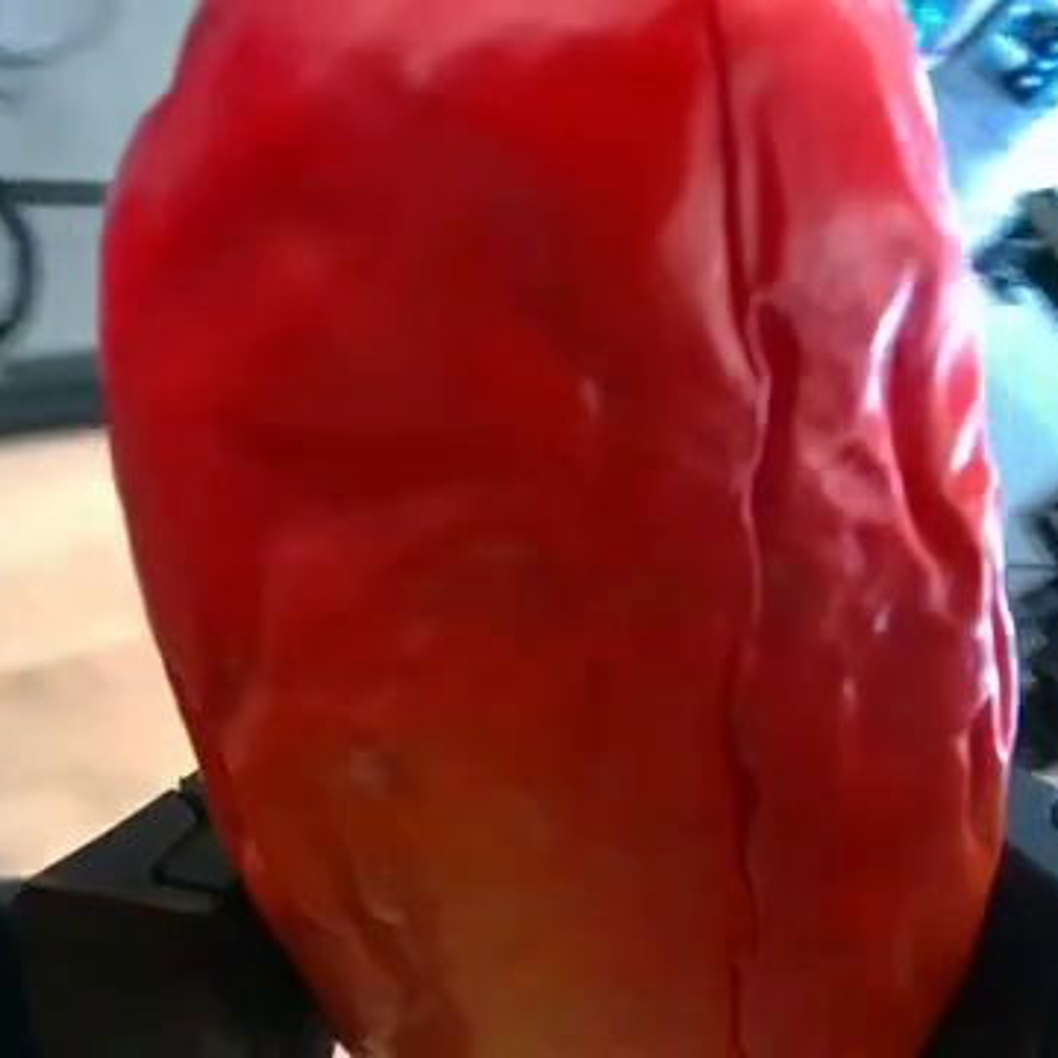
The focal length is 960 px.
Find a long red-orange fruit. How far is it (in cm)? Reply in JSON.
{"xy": [545, 357], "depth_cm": 5.8}
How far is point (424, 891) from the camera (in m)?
0.06
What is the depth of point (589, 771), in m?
0.06
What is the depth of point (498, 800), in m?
0.06
